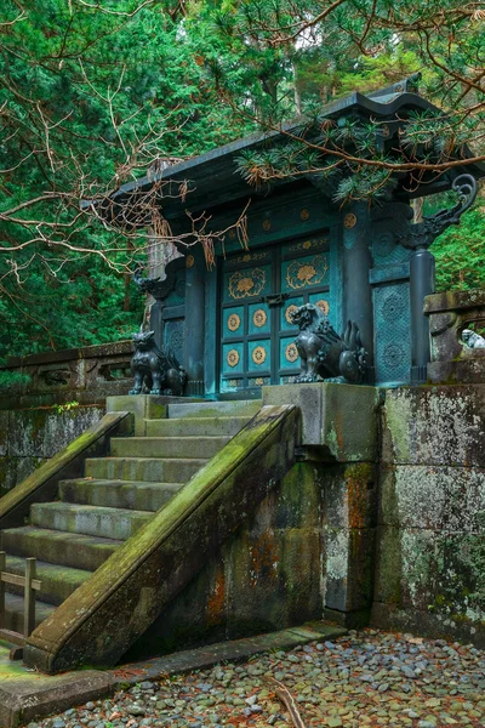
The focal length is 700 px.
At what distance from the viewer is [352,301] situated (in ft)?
24.8

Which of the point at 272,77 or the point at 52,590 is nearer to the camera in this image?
the point at 52,590

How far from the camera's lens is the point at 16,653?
467 centimetres

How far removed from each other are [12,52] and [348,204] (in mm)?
4287

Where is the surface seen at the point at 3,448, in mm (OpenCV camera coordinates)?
(-3492, 1229, 10242)

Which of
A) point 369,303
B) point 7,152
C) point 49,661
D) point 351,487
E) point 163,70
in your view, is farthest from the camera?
point 163,70

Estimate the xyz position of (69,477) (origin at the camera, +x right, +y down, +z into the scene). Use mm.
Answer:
(-1805, 1185, 7340)

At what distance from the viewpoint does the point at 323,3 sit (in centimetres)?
485

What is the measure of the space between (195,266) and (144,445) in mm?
3043

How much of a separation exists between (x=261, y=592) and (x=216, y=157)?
4509 millimetres

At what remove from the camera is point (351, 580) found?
6117mm

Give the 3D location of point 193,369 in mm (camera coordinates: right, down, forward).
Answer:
(-642, 71, 9188)

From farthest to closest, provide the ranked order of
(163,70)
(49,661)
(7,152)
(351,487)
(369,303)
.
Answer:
1. (163,70)
2. (7,152)
3. (369,303)
4. (351,487)
5. (49,661)

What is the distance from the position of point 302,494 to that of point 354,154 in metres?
3.36

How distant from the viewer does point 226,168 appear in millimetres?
7828

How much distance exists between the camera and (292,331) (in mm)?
8445

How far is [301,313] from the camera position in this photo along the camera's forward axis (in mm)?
6672

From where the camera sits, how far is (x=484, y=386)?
587 centimetres

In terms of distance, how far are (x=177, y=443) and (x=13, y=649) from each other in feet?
8.83

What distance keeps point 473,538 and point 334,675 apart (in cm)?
168

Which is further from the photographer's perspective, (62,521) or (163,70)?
(163,70)

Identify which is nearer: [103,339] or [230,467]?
[230,467]

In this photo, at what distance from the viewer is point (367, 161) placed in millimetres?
4613
